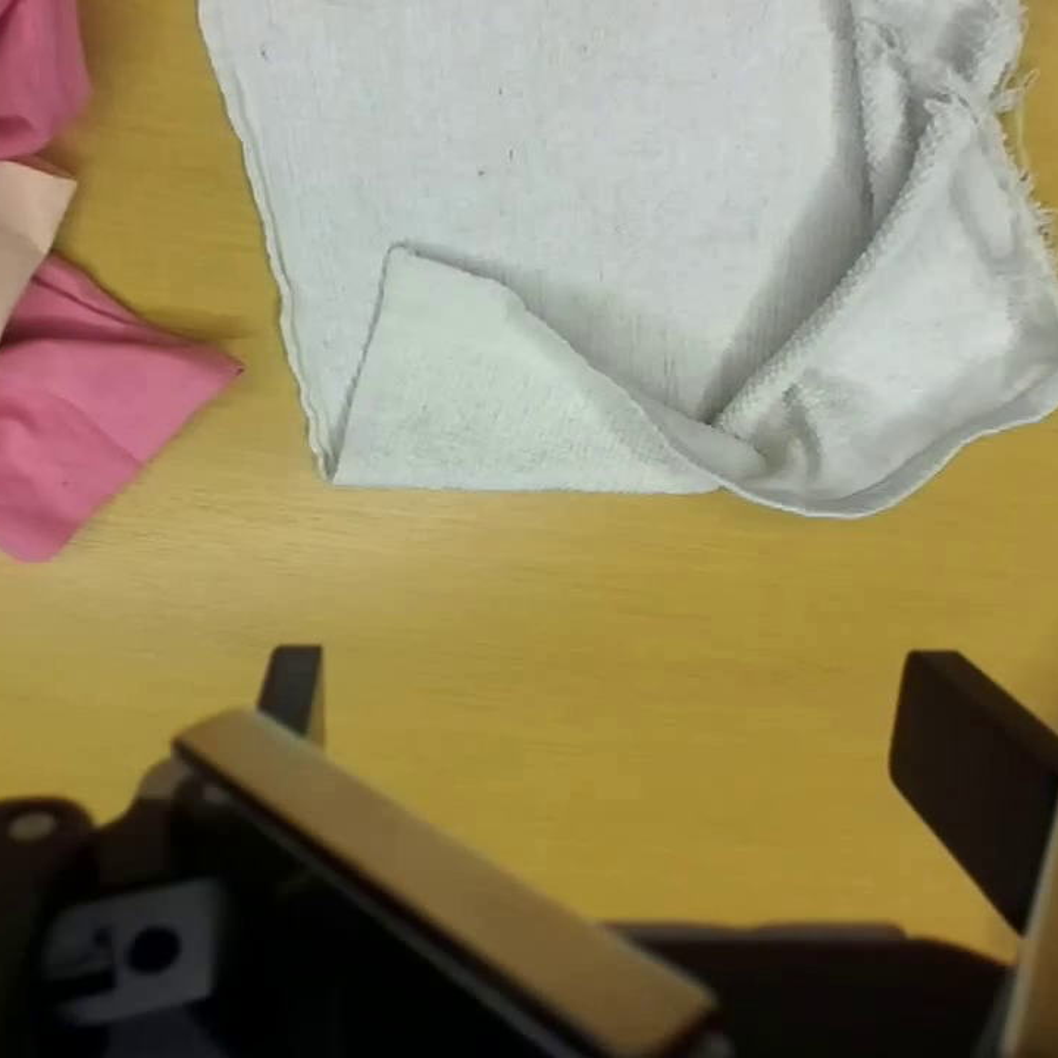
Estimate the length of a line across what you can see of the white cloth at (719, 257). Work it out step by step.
Actual size ≈ 35.9 cm
Opposite edges: (271, 257), (1051, 257)
Size in the image = 1051 − 271 = 780 px
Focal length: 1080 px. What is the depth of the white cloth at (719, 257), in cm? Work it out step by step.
Depth = focal length × actual size / size in the image = 1080 × 35.9 / 780 = 49.7 cm
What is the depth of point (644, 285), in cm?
51.6
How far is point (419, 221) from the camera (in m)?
0.500
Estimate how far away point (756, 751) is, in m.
0.705
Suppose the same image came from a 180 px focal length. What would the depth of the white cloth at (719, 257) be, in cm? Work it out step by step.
Depth = focal length × actual size / size in the image = 180 × 35.9 / 780 = 8.3 cm
